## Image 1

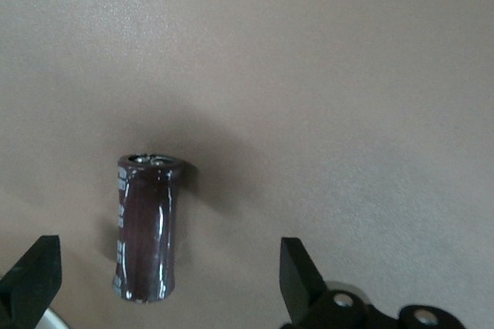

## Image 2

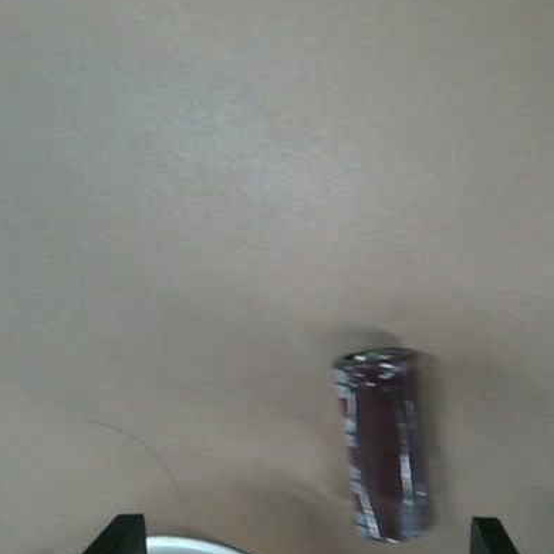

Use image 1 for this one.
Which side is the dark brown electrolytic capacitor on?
left

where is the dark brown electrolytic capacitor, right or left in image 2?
right

